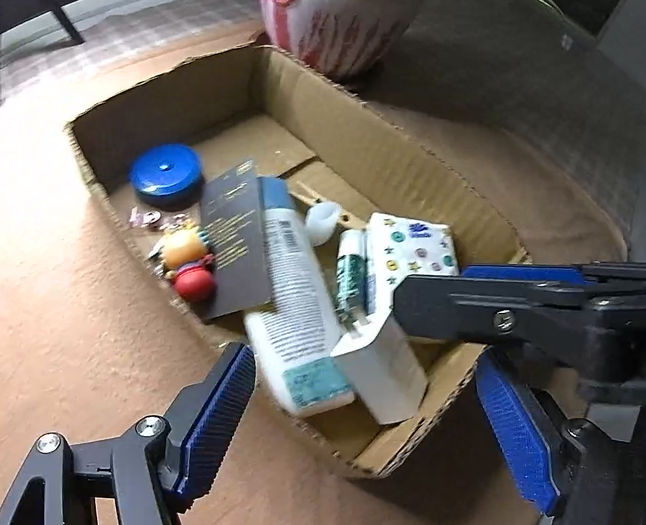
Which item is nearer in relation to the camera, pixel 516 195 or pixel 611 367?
pixel 611 367

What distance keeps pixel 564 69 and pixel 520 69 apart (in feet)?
0.69

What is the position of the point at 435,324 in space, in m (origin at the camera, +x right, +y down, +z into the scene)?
(0.032, 0.018, 0.107)

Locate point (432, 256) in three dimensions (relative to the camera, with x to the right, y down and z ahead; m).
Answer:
(0.064, -0.003, 0.220)

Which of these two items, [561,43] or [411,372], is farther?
[561,43]

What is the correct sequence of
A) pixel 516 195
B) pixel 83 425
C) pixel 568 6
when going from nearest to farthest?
pixel 83 425 → pixel 516 195 → pixel 568 6

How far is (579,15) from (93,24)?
1.52m

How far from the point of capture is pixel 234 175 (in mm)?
233

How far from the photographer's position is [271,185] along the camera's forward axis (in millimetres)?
232

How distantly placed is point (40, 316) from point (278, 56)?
0.25 m

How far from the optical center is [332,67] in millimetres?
326

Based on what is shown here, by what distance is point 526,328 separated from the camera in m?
0.08

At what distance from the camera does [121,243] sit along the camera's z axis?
0.23 m

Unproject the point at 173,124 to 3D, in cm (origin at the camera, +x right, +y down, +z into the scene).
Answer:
(-11.4, -10.1, 26.0)

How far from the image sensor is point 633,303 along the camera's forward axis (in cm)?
4.9

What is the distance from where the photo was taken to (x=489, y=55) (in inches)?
20.74

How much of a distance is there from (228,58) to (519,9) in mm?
1077

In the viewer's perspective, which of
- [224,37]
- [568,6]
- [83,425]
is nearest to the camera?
[83,425]

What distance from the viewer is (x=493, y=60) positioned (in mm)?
520

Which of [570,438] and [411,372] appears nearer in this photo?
[570,438]

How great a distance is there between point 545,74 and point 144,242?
71.1 cm

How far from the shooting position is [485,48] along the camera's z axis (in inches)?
21.34

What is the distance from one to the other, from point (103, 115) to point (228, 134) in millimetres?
105
